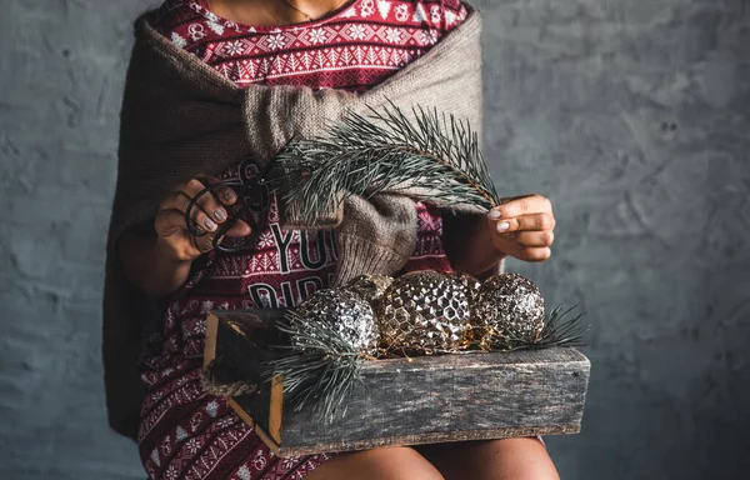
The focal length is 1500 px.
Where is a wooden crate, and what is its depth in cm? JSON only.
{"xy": [408, 393], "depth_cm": 156.2}
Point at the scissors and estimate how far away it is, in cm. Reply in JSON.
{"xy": [249, 205], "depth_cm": 176.8}
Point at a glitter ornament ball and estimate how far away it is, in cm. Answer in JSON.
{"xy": [424, 313], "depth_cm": 161.7}
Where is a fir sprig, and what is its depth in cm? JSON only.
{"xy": [386, 161], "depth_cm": 165.3}
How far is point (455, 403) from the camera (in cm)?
158.3
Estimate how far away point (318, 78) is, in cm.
194.9
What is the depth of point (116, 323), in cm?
205.7
